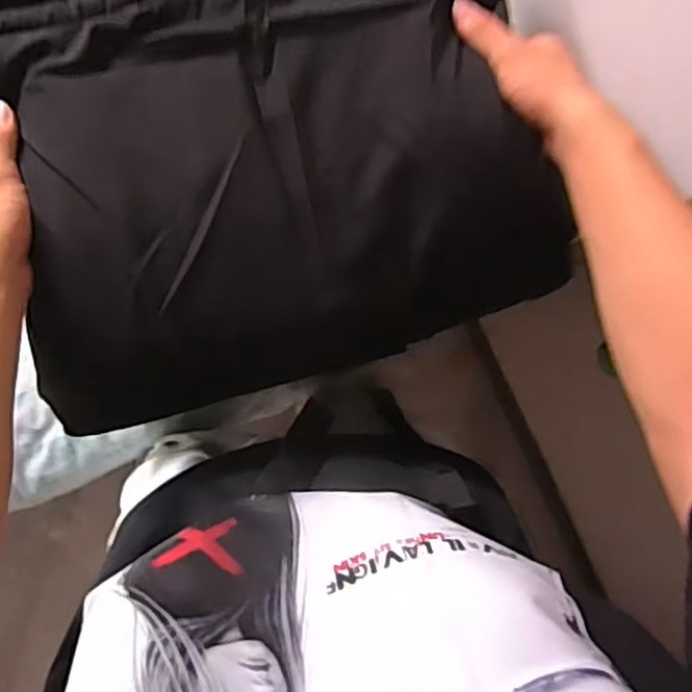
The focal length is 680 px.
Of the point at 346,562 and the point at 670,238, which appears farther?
the point at 670,238

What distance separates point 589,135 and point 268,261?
9.09 inches

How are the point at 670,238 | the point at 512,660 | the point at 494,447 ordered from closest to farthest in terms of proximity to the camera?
the point at 512,660 < the point at 670,238 < the point at 494,447

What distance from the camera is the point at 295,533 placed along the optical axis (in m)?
0.38

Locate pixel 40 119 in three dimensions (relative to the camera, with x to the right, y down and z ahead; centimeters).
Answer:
(-22.6, -16.7, 46.8)

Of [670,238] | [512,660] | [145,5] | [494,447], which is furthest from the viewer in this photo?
[494,447]

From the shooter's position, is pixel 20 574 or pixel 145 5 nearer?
pixel 145 5

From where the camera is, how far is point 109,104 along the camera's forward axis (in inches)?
18.51

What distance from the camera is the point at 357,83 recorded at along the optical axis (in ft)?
1.52

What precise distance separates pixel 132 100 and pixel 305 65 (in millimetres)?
130

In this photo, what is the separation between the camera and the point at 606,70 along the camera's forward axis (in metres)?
0.54

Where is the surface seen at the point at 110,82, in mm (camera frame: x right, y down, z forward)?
(-173, -194, 469)

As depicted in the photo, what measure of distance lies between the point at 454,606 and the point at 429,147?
0.29 m

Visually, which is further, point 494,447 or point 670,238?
point 494,447

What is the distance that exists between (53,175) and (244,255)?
0.15 meters

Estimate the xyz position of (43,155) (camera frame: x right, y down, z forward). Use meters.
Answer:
(-0.222, -0.139, 0.467)

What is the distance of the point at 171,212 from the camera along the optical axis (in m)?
0.47

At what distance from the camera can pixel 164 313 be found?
476 millimetres

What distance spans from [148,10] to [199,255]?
7.23 inches

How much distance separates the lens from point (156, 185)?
0.47 meters

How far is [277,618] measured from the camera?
0.34 meters

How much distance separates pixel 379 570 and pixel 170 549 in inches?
4.56

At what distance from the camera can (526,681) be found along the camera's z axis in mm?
272
